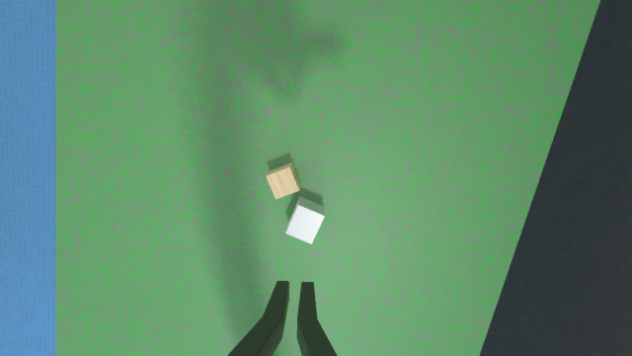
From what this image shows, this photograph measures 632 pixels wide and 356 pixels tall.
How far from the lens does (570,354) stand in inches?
19.62

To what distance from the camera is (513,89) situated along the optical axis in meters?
0.326

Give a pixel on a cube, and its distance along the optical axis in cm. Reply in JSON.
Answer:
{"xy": [283, 181], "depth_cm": 31.9}

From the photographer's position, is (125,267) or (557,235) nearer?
(125,267)

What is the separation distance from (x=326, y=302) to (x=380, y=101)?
255mm

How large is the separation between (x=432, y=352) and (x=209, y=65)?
17.66 inches

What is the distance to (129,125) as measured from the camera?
33.6 cm

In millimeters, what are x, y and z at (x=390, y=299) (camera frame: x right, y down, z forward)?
(95, 154, 378)

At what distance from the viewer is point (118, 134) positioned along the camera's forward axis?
1.111 ft

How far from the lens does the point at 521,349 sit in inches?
23.56

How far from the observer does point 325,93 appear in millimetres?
328

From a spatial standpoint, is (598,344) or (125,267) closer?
(125,267)

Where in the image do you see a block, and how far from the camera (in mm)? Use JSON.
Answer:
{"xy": [305, 220], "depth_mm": 321}

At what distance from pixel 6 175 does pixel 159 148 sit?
112.3 cm

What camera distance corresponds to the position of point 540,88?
0.325 m

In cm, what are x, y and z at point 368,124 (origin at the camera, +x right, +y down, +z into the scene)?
(5.9, -6.0, 33.4)

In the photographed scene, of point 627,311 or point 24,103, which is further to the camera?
point 24,103

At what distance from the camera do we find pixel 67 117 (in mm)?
335
